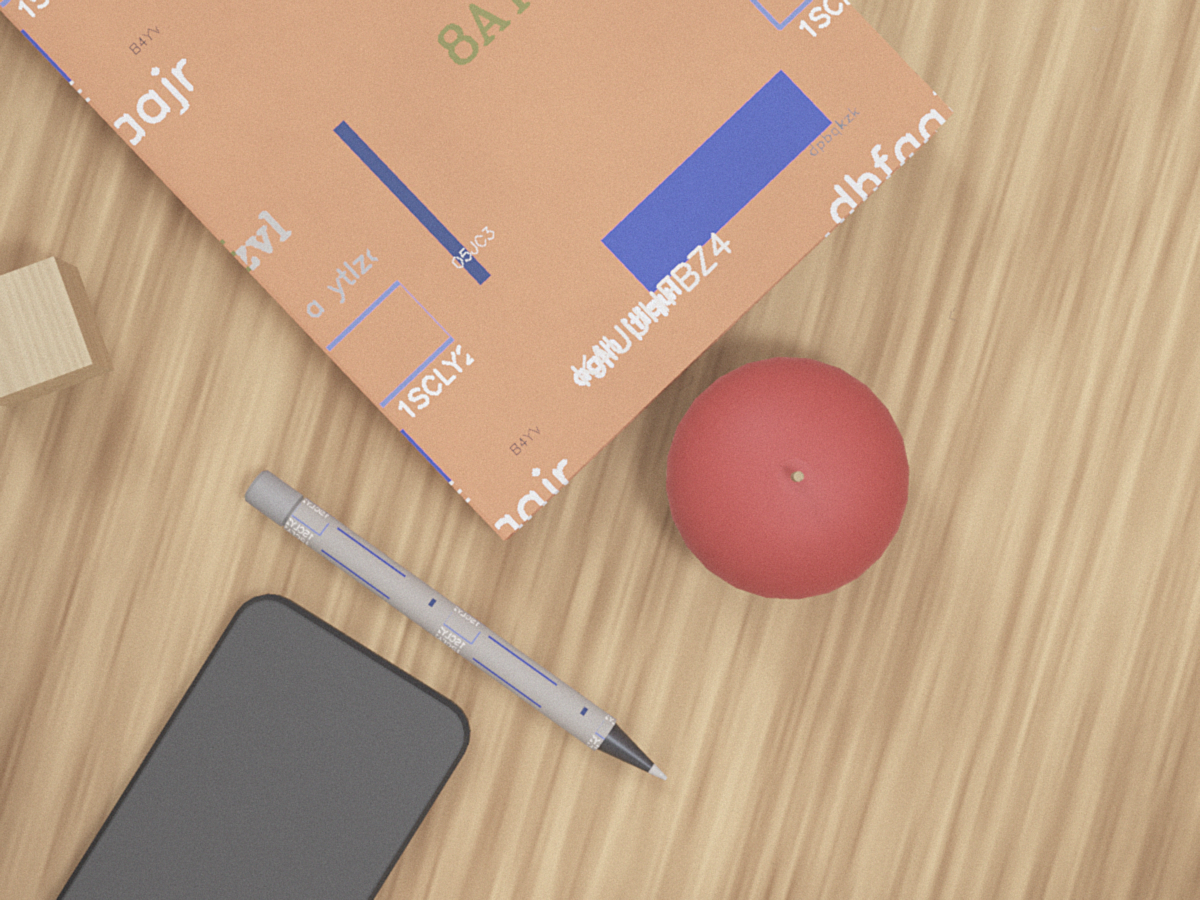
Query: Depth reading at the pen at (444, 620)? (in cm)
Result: 67.7 cm.
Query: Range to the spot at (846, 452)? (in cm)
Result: 63.2 cm.
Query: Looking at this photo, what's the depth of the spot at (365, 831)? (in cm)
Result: 67.8 cm.
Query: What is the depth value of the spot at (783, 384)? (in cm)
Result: 63.9 cm.
